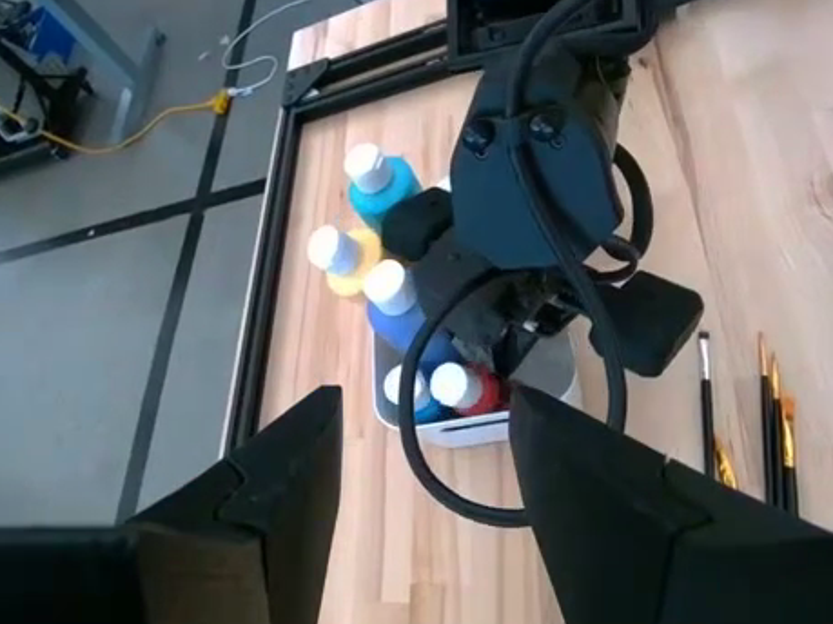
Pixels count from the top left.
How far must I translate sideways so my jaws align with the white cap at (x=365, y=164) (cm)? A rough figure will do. About 2 centimeters left, I think.
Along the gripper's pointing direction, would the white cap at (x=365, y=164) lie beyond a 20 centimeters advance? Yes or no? Yes.
